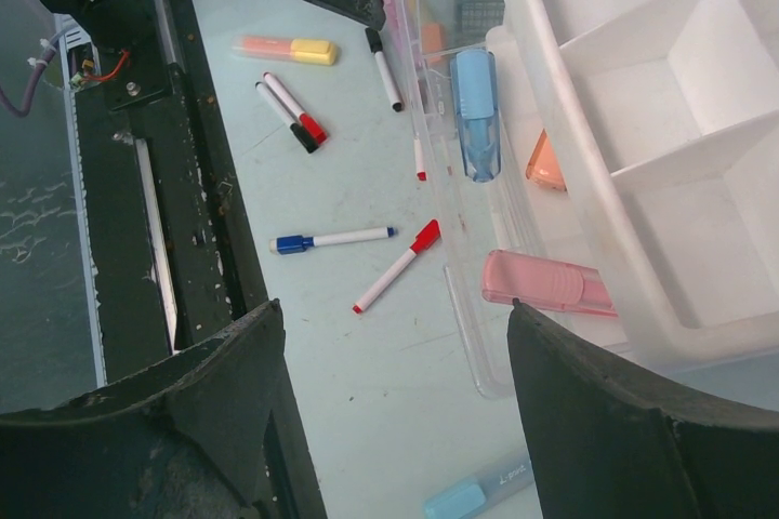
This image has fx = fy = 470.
<question>To get to the red-capped marker at pixel (428, 235), must the blue-capped marker at pixel (295, 243) move right or left in the picture?</question>
<answer>Right</answer>
<question>In relation to the fat orange highlighter at pixel (305, 51), is the red-capped marker at pixel (428, 235) right or left in the image?</question>
<answer>Right</answer>
<question>Name the horizontal direction in the image that the pale blue highlighter at pixel (474, 62) should be moved to align with the gripper.</question>
<answer>Left</answer>
<question>The blue-capped marker at pixel (295, 243) is the goal; which way does the pale blue highlighter at pixel (474, 62) move relative to the camera: farther or closer?</question>
<answer>Farther</answer>
<question>Which way, closer to the camera or farther from it, must the fat orange highlighter at pixel (305, 51) be carried to arrive at the pale blue highlighter at pixel (474, 62)?</question>
<answer>Closer</answer>
<question>Is the gripper's fingertip position past the red-capped marker at pixel (428, 235) after moving 30cm forward? Yes or no?</question>
<answer>Yes</answer>
<question>Which vertical direction in the frame gets the red-capped marker at pixel (428, 235) over to the fat orange highlighter at pixel (305, 51)?</question>
<answer>Up</answer>
